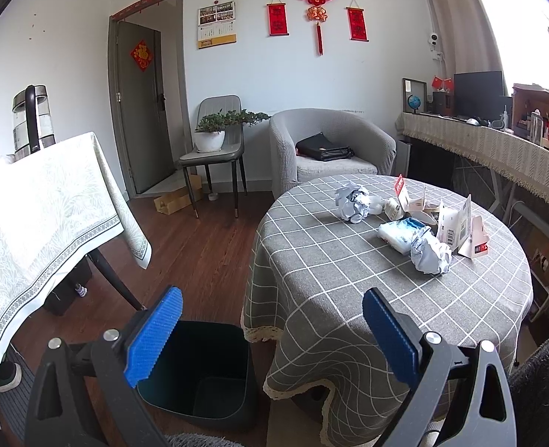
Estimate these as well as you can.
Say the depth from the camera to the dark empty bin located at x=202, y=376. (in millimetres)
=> ~557 mm
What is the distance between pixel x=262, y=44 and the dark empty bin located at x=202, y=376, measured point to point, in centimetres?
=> ~199.3 cm
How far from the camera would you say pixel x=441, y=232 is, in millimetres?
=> ~263 mm
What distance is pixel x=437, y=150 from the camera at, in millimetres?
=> ~1337 mm
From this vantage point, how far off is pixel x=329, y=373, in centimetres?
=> ~26.7 cm
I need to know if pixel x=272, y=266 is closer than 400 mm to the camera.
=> Yes
